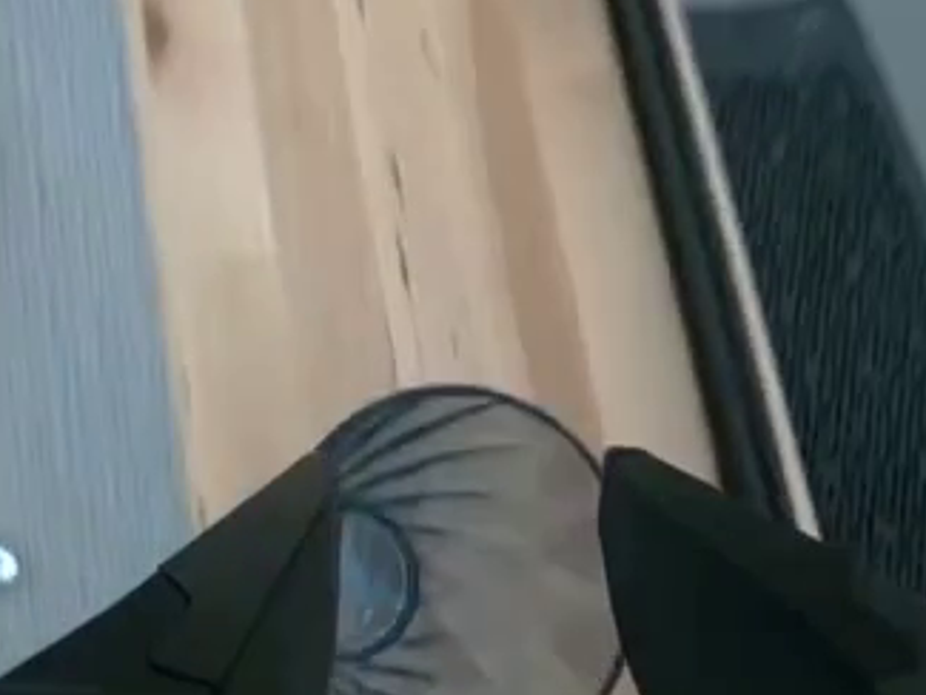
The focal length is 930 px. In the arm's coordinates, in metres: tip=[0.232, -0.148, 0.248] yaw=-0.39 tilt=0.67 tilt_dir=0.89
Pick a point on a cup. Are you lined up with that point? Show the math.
Cup: at (460, 670)
Going straight down, the gripper lands at: (253, 563)
Error right in the image ~ 0.081 m
Error up in the image ~ -0.040 m
Image right, in the arm's axes = (cos(yaw), sin(yaw)) = (cos(-0.39), sin(-0.39)) = (0.925, -0.380)
Image up, in the arm's axes = (-sin(yaw), cos(yaw)) = (0.380, 0.925)
Move = error right * image right + error up * image up = 0.081 * (0.925, -0.380) + (-0.040) * (0.380, 0.925) = (0.060, -0.068) m
Target = tip + move = (0.232, -0.148) + (0.060, -0.068) = (0.292, -0.216) m
Length of the move = sqrt(0.060**2 + (-0.068)**2) = 0.091 m
Lined up (within 0.02 m)? 0.091 >= 0.02, so no
